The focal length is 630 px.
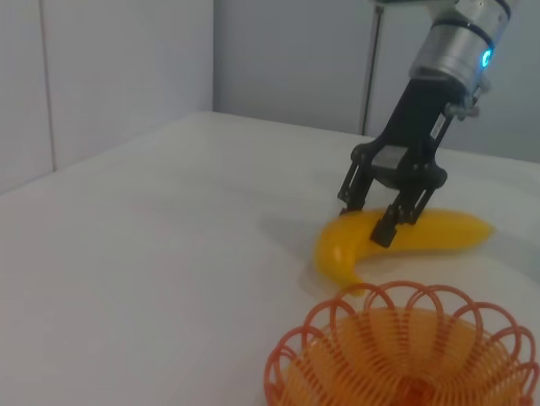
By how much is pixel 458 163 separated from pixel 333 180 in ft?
0.58

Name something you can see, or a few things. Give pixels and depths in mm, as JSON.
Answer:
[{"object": "banana", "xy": [445, 234], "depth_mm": 527}, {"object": "basket", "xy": [404, 366], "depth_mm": 374}]

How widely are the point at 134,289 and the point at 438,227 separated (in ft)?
0.81

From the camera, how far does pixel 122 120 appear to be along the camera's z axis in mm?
760

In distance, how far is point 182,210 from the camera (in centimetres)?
60.2

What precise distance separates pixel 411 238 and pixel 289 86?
0.47 m

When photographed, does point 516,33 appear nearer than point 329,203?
No

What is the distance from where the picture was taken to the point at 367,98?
901mm

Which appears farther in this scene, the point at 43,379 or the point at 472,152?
the point at 472,152

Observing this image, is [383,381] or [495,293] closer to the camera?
[383,381]

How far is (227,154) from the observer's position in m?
0.76

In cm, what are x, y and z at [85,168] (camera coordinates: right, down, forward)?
(-20.0, -3.8, 69.6)

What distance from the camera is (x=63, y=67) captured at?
648 mm

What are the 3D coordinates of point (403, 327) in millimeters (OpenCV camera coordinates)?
(82, 77, 393)

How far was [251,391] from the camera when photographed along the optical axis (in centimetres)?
36.8

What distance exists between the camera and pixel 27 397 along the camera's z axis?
0.36m

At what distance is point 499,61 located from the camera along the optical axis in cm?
81.3

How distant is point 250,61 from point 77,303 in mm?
578
